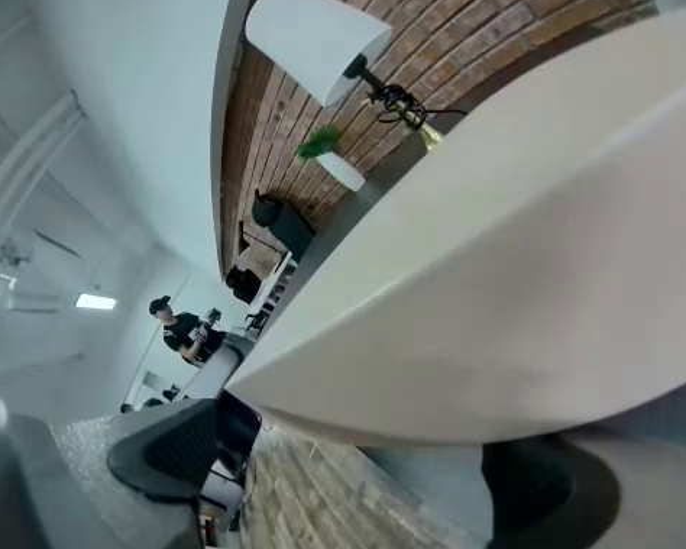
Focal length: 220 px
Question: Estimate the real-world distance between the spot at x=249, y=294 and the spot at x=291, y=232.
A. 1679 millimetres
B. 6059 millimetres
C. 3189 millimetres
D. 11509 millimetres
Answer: A. 1679 millimetres

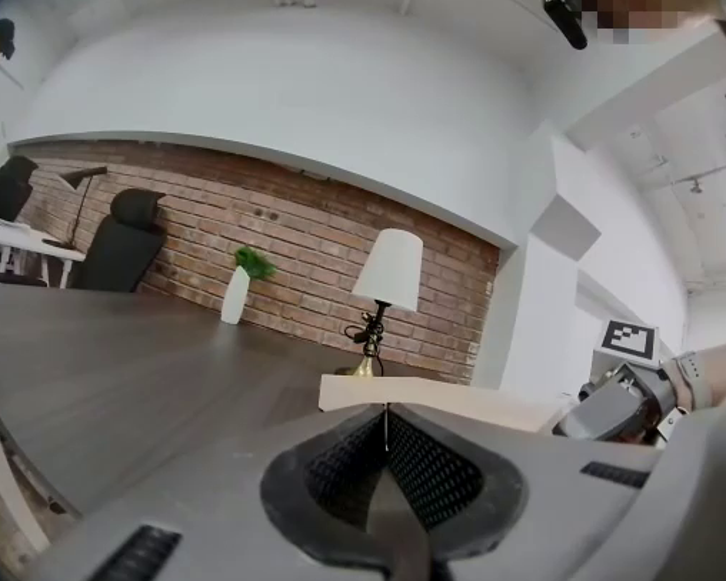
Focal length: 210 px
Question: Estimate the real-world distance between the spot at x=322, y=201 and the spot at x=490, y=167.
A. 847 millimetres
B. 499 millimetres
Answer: A. 847 millimetres

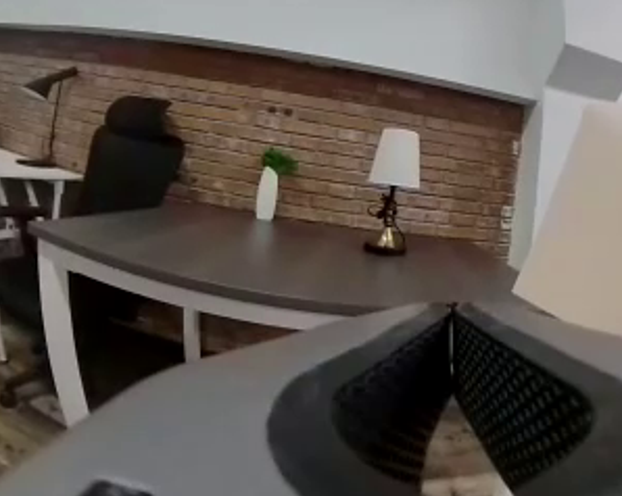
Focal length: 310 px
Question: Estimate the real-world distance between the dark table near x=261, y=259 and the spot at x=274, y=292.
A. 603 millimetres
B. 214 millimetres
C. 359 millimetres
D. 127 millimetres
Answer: B. 214 millimetres

